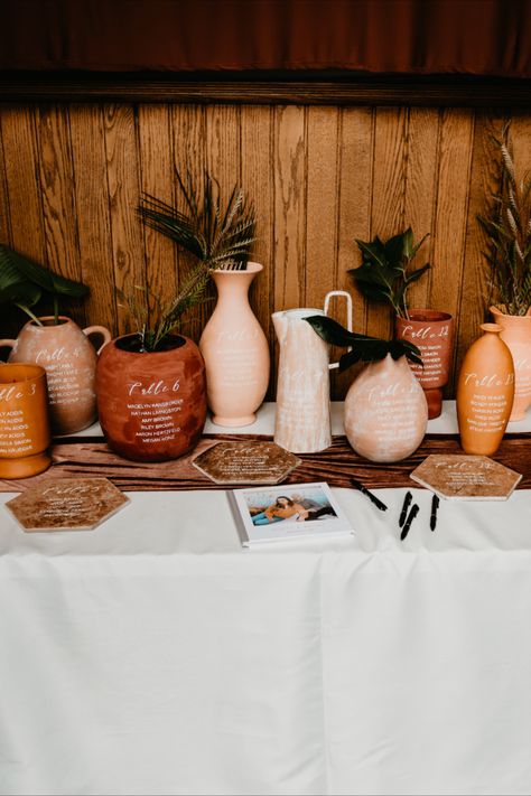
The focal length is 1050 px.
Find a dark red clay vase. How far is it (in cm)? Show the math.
Location: (151, 399)
Edges: (136, 335), (159, 460)
Apparent size = √((159 − 136)² + (460 − 335)²) = 127 px
Real size ≈ 26.3 cm
Depth = focal length × real size / apparent size = 1050 × 26.3 / 127 = 217.4 cm
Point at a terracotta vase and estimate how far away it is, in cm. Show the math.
Location: (234, 350)
Edges: (234, 271), (235, 425)
Apparent size = √((235 − 234)² + (425 − 271)²) = 154 px
Real size ≈ 34.3 cm
Depth = focal length × real size / apparent size = 1050 × 34.3 / 154 = 233.9 cm
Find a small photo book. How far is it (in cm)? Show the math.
Location: (287, 513)
Edges: (233, 512), (344, 514)
Apparent size = √((344 − 233)² + (514 − 512)²) = 111 px
Real size ≈ 20.9 cm
Depth = focal length × real size / apparent size = 1050 × 20.9 / 111 = 197.7 cm
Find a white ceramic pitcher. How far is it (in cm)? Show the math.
Location: (304, 380)
Edges: (300, 452), (307, 307)
Apparent size = √((307 − 300)² + (452 − 307)²) = 145 px
Real size ≈ 30.8 cm
Depth = focal length × real size / apparent size = 1050 × 30.8 / 145 = 223.0 cm
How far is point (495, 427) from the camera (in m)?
2.183
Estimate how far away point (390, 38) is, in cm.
226.0
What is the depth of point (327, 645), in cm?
188.8
